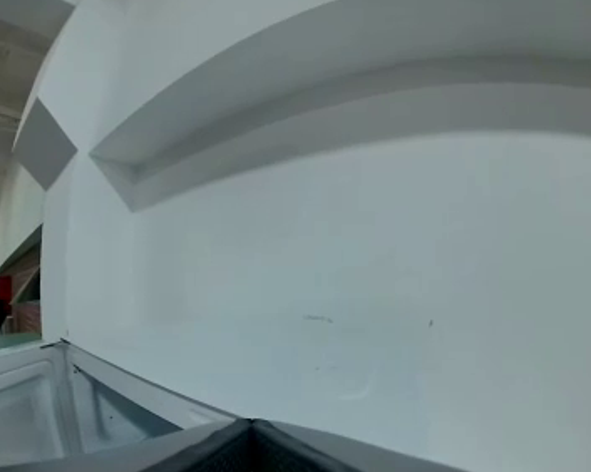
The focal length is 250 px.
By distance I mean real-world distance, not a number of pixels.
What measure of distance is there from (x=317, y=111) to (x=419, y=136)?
0.190 metres

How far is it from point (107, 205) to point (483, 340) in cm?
90.0

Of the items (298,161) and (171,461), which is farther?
(298,161)

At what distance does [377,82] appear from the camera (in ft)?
1.450

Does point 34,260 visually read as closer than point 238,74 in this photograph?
No

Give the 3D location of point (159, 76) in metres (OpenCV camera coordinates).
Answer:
(-0.263, -0.345, 0.457)

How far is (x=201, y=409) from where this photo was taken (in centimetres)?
13.6

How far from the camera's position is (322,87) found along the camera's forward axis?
19.06 inches

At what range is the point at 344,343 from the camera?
37.7cm

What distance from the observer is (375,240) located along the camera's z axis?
394 mm

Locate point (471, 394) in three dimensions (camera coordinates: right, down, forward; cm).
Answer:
(26.3, 20.9, 28.6)

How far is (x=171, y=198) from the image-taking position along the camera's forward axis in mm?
617

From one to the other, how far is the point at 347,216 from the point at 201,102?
38.5cm

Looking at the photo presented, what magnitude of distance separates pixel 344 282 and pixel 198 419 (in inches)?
12.04

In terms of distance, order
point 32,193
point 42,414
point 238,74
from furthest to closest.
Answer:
point 32,193 → point 238,74 → point 42,414

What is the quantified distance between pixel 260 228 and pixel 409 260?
0.878 ft

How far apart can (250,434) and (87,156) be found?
824 millimetres

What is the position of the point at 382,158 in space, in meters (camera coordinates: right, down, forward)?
(0.142, -0.129, 0.415)

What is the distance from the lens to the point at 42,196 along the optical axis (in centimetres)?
93.9

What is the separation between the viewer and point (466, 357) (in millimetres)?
303

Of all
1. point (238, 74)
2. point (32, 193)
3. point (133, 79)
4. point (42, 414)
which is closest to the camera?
point (42, 414)

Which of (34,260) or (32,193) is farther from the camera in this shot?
(34,260)

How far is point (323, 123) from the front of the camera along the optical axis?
471 mm
